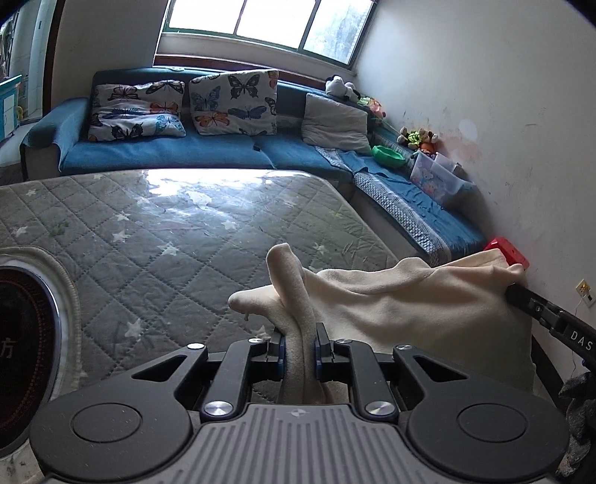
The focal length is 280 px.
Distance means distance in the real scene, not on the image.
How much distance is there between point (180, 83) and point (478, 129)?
209.6 cm

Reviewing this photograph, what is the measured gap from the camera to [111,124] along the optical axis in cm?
110.7

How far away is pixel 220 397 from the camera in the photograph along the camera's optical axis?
0.068 m

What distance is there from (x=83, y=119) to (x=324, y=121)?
5.574 feet

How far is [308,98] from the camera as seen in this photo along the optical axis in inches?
72.58

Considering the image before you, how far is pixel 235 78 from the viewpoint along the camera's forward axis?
1.480m

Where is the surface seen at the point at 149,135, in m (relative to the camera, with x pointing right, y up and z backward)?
(-0.826, 0.698, -1.242)

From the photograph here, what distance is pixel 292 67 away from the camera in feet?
7.399

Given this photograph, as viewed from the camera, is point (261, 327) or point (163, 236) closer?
point (261, 327)

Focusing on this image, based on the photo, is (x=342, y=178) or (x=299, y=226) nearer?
(x=299, y=226)

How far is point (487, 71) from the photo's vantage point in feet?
4.377

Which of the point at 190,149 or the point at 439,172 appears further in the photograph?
the point at 439,172

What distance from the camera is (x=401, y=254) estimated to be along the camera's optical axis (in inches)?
57.78

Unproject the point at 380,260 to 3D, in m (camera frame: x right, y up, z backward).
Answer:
(0.129, 0.003, -0.435)

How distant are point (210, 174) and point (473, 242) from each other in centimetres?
157.1

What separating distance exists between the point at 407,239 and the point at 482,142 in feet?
3.518

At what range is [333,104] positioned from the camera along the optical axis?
190.5 cm

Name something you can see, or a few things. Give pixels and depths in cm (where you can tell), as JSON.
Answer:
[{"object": "induction cooker", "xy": [26, 346]}, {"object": "cream garment", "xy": [402, 298]}, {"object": "table", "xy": [186, 231], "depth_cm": 35.1}]
